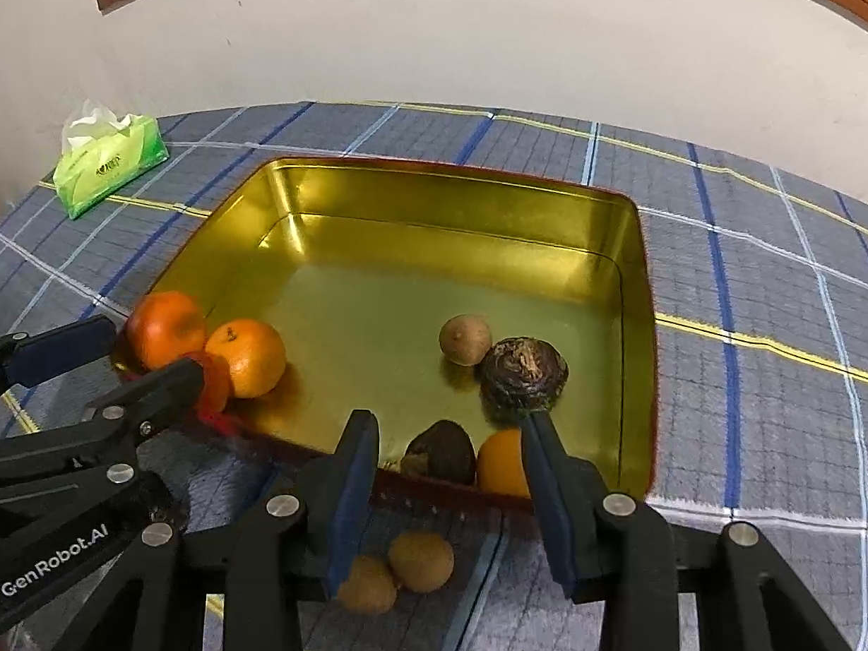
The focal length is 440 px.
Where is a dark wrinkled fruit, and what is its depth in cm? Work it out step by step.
Pixel: (523, 369)
Opposite edges: (481, 378), (567, 378)
Size in pixels = 567 - 481 = 86 px
Actual size: about 3.8 cm
Distance = focal length * actual size / size in pixels = 440 * 3.8 / 86 = 19.4 cm
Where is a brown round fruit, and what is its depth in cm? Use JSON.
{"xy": [366, 592], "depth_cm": 12.8}
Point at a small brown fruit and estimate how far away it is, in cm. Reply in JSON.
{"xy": [421, 557], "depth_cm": 13.6}
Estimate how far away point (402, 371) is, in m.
0.213
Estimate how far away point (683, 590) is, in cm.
6.2
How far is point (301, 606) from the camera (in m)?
0.138
